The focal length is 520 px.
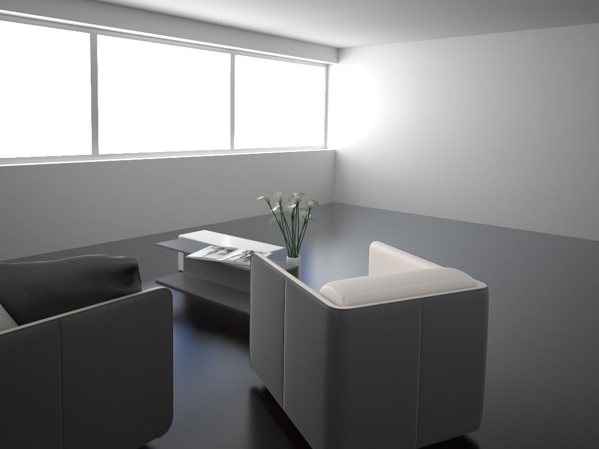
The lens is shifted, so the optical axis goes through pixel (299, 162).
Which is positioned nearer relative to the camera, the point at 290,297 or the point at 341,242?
the point at 290,297

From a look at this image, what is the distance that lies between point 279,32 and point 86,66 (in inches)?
100.0

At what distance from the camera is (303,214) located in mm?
3984

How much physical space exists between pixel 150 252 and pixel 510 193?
4.48m

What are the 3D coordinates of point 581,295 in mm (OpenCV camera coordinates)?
(2214, 1042, 4040)

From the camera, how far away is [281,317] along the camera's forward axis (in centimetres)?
226

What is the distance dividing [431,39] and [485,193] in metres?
2.27

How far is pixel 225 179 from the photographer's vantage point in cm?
668

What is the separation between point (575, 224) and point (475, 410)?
4.76m

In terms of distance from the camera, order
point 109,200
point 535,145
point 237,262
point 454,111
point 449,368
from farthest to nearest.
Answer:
point 454,111 > point 535,145 > point 109,200 > point 237,262 > point 449,368

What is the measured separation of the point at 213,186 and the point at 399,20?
303 cm

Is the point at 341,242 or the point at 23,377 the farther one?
the point at 341,242

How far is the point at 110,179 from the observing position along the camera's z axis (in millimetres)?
5464

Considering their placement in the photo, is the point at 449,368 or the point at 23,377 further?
the point at 449,368

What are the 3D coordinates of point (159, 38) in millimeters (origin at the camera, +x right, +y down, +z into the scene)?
(-1642, -1452, 6036)

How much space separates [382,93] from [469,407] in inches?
239

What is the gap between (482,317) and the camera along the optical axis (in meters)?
2.10

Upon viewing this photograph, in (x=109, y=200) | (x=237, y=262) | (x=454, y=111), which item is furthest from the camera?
(x=454, y=111)

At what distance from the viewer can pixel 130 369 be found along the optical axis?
193 cm

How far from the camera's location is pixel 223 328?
3.27 m

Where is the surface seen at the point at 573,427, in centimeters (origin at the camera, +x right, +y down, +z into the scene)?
(121, 117, 227)

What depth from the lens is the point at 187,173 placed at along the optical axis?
245 inches

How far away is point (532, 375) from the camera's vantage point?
108 inches
